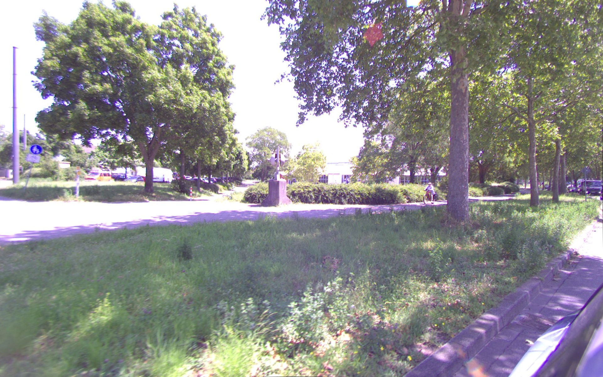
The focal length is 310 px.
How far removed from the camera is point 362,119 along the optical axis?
1503 cm

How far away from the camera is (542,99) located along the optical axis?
2000 cm

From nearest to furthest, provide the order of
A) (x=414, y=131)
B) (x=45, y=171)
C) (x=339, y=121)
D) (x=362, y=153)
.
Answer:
(x=339, y=121)
(x=414, y=131)
(x=362, y=153)
(x=45, y=171)

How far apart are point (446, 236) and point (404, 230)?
1.23 meters

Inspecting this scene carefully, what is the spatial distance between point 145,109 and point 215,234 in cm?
1233

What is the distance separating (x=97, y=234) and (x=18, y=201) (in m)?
12.6

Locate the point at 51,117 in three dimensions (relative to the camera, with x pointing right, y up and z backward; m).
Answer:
(-13.48, 3.52, -17.06)

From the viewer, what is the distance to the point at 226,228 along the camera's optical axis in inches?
376

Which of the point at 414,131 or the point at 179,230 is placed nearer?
the point at 179,230

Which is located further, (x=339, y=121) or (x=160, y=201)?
(x=160, y=201)

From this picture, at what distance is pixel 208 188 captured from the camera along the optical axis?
45.9 meters

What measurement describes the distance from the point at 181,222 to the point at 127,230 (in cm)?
257

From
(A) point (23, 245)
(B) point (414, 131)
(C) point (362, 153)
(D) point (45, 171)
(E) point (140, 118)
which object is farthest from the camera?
(D) point (45, 171)

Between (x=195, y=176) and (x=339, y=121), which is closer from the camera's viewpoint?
(x=339, y=121)

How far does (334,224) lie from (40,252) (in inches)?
292

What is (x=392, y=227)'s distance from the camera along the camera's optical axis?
9070mm

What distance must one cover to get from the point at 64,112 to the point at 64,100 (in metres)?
2.48

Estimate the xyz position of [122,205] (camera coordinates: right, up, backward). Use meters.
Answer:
(-8.85, -0.99, -15.72)

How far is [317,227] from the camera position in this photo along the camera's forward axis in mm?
9810

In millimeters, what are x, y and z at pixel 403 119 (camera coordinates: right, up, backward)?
(6033, 3572, -17802)

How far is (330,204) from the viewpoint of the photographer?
18917 mm

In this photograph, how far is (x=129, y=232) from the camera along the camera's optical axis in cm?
839

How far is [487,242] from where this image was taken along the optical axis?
6.94 m
